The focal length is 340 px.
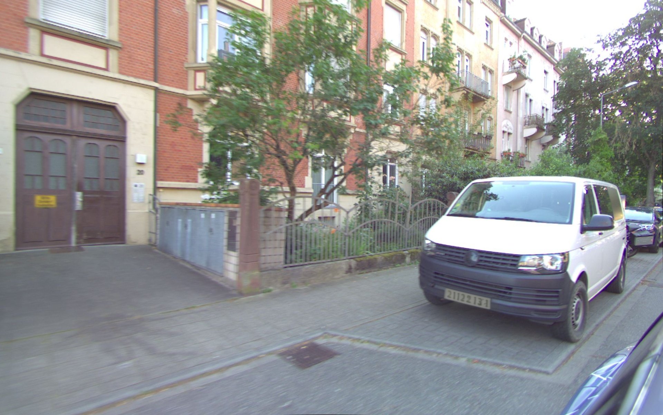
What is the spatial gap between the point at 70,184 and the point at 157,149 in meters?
2.32

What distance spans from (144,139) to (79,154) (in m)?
1.58

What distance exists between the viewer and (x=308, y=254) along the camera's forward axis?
769 centimetres

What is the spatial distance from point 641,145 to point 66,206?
3275cm

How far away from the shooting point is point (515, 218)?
4334 millimetres

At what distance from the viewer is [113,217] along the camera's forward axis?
945 cm

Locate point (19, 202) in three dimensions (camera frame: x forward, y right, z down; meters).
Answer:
(8.20, -7.36, -0.03)

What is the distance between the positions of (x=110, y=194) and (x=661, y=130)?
2852cm

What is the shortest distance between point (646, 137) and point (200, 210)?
33120 mm

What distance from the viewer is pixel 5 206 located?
7.86m

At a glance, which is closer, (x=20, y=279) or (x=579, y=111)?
(x=20, y=279)

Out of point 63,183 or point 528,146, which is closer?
point 63,183

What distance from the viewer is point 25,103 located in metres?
8.22

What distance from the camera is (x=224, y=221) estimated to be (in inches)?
237

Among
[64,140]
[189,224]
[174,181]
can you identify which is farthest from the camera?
[174,181]

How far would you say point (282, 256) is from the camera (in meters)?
6.64

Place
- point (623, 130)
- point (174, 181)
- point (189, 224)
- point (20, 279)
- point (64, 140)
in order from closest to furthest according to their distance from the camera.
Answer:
point (20, 279) < point (189, 224) < point (64, 140) < point (174, 181) < point (623, 130)

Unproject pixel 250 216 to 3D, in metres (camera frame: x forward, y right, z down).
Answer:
(5.31, -1.19, 0.19)

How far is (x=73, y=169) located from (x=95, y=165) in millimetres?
506

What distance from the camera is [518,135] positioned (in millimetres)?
28374

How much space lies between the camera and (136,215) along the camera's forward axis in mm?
9602

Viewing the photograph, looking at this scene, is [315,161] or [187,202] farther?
[187,202]

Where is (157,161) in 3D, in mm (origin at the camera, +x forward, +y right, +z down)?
(10091, -4994, -1196)
